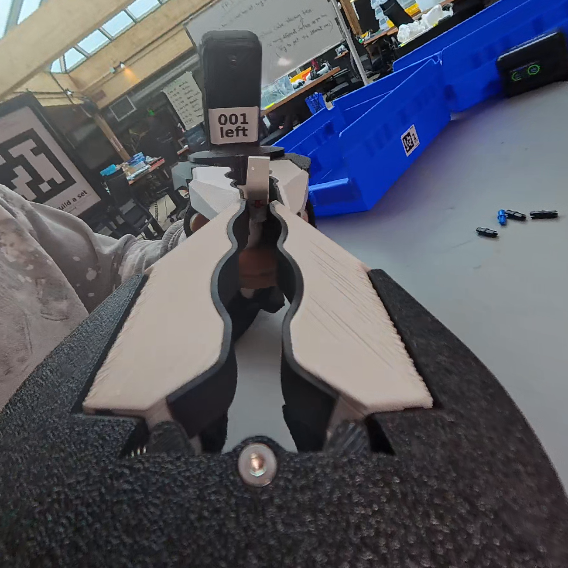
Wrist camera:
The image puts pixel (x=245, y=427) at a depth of twenty-five centimetres.
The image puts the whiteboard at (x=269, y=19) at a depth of two hundred six centimetres.
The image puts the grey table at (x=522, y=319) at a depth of twenty-two centimetres.
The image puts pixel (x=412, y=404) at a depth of seven centimetres.
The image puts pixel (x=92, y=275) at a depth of forty centimetres.
